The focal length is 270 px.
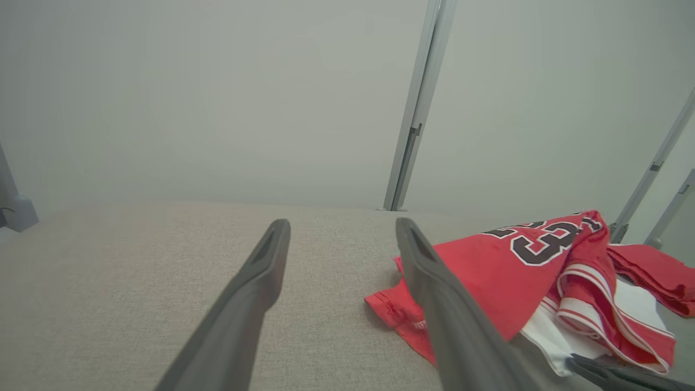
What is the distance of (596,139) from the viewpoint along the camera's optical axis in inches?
33.57

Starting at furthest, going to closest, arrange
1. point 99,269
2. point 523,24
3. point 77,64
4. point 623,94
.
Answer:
point 623,94 → point 523,24 → point 77,64 → point 99,269

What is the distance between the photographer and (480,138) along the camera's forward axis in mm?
793

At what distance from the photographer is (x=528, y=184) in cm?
89.4

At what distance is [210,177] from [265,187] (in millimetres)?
138

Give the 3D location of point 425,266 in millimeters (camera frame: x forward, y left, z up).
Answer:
(77, -23, -17)

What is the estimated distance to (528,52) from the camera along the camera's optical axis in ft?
2.299

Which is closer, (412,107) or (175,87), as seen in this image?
(175,87)

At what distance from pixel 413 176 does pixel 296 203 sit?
1.188 ft

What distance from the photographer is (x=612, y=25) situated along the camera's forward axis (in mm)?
697

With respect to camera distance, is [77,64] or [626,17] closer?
[77,64]

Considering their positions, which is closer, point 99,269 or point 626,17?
point 99,269

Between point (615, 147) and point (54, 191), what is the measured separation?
5.488 feet

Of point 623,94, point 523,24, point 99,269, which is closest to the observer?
point 99,269

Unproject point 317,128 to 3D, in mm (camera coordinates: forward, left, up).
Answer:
(688, 77, 202)

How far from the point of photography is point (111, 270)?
0.893ft

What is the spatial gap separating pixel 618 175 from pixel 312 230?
3.873ft

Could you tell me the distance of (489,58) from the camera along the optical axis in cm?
69.4

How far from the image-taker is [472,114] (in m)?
0.758

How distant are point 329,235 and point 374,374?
206 mm

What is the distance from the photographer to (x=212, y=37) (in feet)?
1.830

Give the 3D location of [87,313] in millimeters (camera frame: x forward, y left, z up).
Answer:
(223, 227, -93)

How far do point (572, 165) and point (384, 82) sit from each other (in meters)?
0.724
